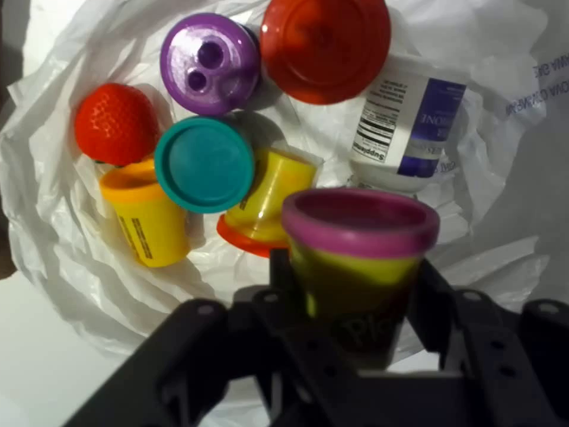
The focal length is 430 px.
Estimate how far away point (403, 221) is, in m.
0.166
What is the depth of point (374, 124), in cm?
22.1
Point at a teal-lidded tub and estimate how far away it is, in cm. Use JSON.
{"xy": [204, 165], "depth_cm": 22.2}
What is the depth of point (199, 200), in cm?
22.9
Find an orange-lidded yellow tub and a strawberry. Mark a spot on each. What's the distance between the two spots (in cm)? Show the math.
Orange-lidded yellow tub: pixel (153, 222), depth: about 24.8 cm
Strawberry: pixel (115, 125), depth: about 22.9 cm
Difference in the image plane: about 5.3 cm
Depth difference = 24.8 - 22.9 = 1.9 cm
Total distance = sqrt(difference in the image plane^2 + depth difference^2) = sqrt(5.3^2 + 1.9^2) = 5.6 cm
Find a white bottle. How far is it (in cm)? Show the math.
Location: (402, 127)
Edge pixels: (361, 110), (446, 142)
Span in the image = sqrt((446 - 361)^2 + (142 - 110)^2) = 91 px
Real span: about 4.5 cm
Depth = focal length * real span / span in the image = 430 * 4.5 / 91 = 21.3 cm
